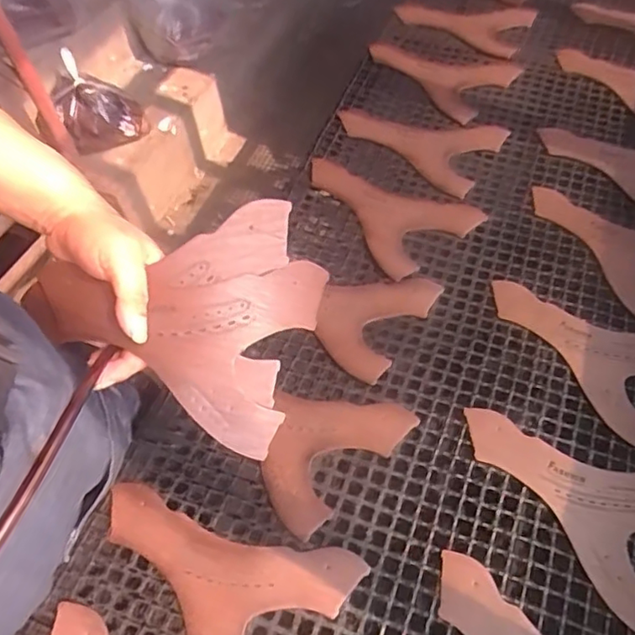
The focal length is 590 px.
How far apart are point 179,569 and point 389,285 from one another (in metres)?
0.36

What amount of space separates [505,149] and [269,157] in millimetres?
1167

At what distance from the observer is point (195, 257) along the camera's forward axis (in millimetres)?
442

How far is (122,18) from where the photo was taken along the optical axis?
1764mm

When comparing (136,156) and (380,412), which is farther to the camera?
(136,156)

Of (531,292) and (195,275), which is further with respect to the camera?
(531,292)

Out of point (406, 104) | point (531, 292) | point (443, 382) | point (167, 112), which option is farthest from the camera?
point (167, 112)

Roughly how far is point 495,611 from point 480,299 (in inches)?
12.89

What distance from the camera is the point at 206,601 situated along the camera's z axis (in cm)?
50.2

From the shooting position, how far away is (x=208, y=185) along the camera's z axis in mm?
1811

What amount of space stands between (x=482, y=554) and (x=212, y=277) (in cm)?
32.9

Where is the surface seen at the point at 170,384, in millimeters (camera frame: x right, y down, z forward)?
(-107, 49, 438)

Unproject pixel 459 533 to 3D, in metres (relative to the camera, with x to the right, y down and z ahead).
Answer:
(0.126, 0.192, 0.519)

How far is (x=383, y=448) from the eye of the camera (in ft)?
1.84

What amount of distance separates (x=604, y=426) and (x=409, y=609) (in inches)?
10.21

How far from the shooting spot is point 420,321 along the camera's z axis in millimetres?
650

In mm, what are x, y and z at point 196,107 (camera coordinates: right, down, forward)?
(-355, -616, 1764)

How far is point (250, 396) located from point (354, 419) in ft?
0.54

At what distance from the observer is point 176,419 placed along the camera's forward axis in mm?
602

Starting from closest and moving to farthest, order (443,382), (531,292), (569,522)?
(569,522) → (443,382) → (531,292)

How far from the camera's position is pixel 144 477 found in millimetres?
570

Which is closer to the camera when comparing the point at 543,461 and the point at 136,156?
the point at 543,461

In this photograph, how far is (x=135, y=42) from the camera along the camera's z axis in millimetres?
1785
